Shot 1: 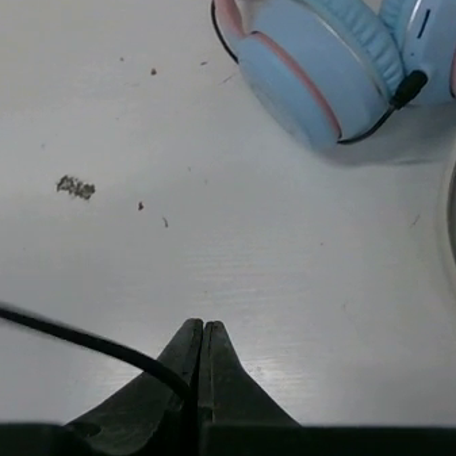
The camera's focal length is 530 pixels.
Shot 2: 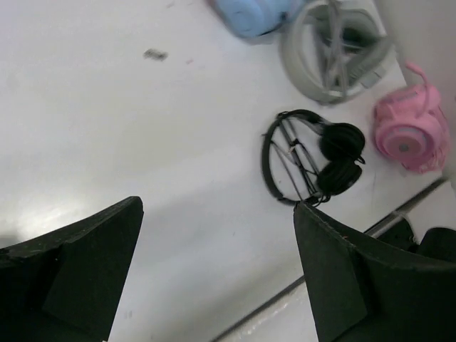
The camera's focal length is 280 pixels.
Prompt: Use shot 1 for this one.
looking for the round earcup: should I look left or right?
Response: right

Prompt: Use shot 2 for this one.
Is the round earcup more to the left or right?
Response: right

